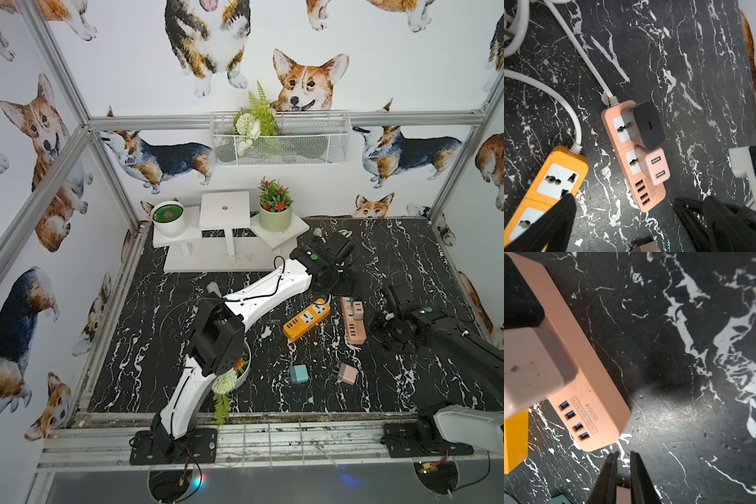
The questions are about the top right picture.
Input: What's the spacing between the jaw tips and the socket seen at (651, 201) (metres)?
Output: 0.138
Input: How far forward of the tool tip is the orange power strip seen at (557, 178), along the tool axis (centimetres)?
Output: 5.6
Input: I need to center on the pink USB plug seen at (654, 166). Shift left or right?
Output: right
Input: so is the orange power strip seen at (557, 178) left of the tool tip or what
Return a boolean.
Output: True
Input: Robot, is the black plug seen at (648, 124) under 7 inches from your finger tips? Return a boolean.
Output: True
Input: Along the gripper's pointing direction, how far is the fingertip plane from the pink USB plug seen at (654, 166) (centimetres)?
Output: 6.6
